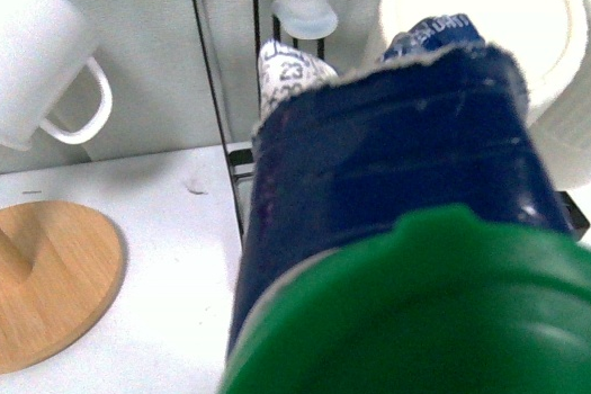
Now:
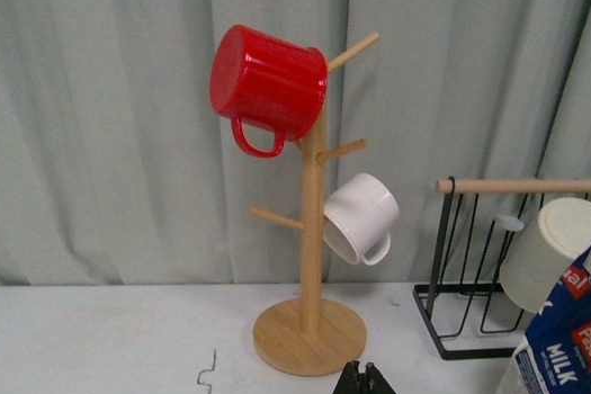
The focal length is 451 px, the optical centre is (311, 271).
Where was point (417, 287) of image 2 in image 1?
[231, 156]
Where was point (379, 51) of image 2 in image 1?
out of view
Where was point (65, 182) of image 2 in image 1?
out of view
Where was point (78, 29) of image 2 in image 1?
out of view
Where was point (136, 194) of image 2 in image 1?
out of view
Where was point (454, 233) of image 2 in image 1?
hidden
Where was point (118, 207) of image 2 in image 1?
out of view
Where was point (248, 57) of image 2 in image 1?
out of view
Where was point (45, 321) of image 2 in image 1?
out of view
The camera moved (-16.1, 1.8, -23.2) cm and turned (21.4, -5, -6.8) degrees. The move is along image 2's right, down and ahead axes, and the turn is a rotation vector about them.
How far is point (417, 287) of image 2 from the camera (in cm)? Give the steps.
Same point in image 1: (231, 156)
Lens distortion: small
Without the rotation = (231, 156) rotated by (-21.4, 5, 6.8) degrees = (277, 321)
Disparity in x = 277 − 417 = -140 px
Pixels from centre = 277 − 311 = -34 px
Depth = (focal length × move right − pixels from centre × move ahead) / disparity = (451 × (-16.1) − (-34) × (-23.2)) / (-140) = (-7261.1 − 788.8) / (-140) = -8049.9 / (-140) = 57.5 cm
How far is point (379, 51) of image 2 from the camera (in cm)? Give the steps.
Same point in image 1: out of view, so can't triangulate
Estimated depth ≈ 41.8 cm
